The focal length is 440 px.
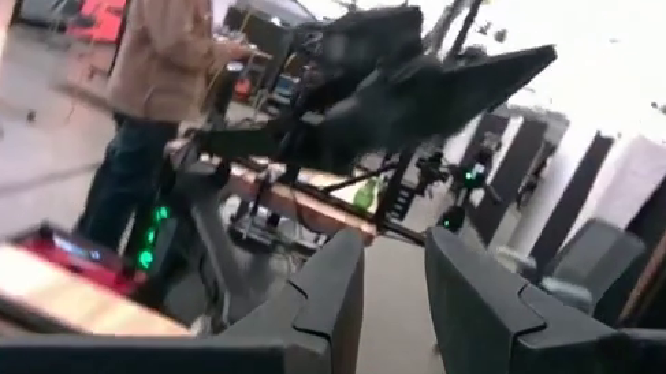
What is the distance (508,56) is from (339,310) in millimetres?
269

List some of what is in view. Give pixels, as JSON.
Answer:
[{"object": "tan jacket", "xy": [164, 47]}]

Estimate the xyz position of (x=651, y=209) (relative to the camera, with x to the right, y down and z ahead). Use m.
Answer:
(2.026, 0.144, 2.685)

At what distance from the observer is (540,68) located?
282 millimetres

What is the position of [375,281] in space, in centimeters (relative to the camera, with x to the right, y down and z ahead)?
(30.9, 68.1, 319.9)

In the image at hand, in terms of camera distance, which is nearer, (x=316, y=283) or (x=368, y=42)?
(x=316, y=283)

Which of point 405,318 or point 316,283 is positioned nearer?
point 316,283

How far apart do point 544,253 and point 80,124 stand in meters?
4.061

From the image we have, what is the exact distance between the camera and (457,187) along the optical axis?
1527mm

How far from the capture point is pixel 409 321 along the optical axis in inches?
113.66

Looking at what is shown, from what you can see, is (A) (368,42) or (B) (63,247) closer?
(A) (368,42)

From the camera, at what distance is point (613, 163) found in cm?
317.1

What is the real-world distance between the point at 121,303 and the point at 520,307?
70.7cm

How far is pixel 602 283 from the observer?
2200 millimetres

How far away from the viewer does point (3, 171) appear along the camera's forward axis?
2723 millimetres

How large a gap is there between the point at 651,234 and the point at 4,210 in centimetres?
370.9

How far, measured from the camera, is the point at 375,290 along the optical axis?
3.092 metres

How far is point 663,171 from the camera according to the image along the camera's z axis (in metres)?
2.679
